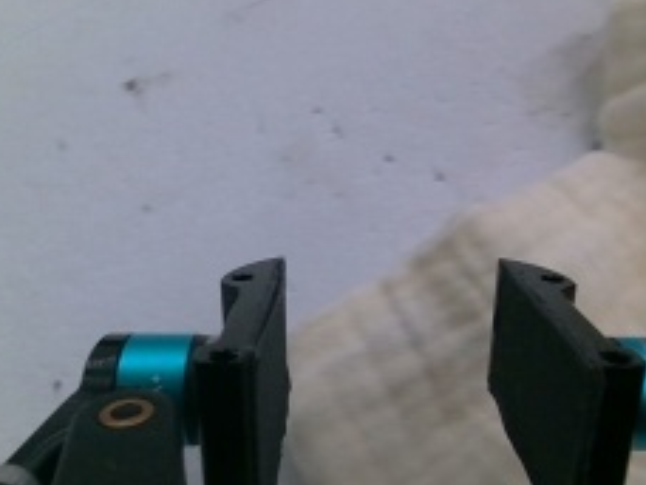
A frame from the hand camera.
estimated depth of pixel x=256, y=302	0.087 meters
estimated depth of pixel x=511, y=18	0.204 meters
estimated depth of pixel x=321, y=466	0.120 meters
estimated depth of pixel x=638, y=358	0.070 meters
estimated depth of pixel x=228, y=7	0.200 meters
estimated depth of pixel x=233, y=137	0.168 meters
